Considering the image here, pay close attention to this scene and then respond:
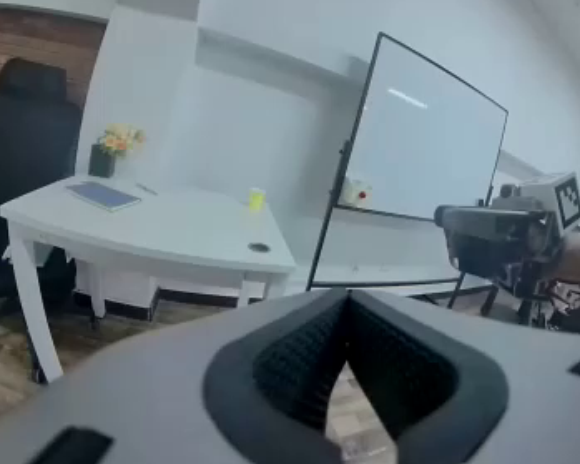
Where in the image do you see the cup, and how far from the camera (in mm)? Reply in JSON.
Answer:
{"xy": [255, 198], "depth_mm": 1059}

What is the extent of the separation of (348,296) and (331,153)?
4.438 ft

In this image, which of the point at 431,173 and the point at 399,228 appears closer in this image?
the point at 431,173

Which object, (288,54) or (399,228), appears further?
(399,228)

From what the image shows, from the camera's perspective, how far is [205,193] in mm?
1107

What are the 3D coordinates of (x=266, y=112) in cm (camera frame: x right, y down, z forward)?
(-13.9, -60.8, 120.6)

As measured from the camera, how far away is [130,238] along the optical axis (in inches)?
23.49

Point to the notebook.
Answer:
[102, 195]

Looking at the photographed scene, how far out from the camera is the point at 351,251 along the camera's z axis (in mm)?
1660

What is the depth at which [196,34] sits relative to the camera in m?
0.885

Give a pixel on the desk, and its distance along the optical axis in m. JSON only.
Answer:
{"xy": [155, 223], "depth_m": 0.714}

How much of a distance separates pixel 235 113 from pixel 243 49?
0.334 m

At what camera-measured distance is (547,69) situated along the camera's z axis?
1281 mm

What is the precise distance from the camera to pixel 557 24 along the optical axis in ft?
3.318

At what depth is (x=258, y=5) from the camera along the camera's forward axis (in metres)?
0.863

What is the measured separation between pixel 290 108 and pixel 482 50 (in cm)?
149.7

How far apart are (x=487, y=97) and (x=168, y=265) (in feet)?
6.064

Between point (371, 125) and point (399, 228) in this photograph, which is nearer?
point (371, 125)

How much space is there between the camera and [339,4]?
907 mm

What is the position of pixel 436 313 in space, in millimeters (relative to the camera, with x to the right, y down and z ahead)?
(55, 34, 88)
